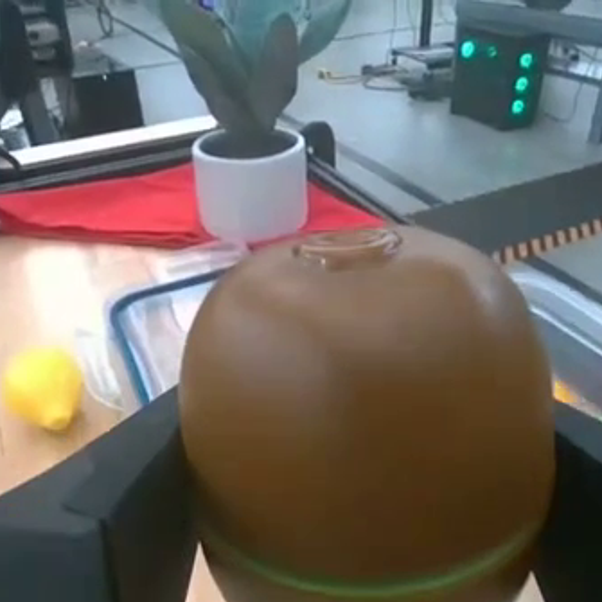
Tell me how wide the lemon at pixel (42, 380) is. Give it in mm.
41 mm
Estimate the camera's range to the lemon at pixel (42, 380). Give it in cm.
32.2 cm
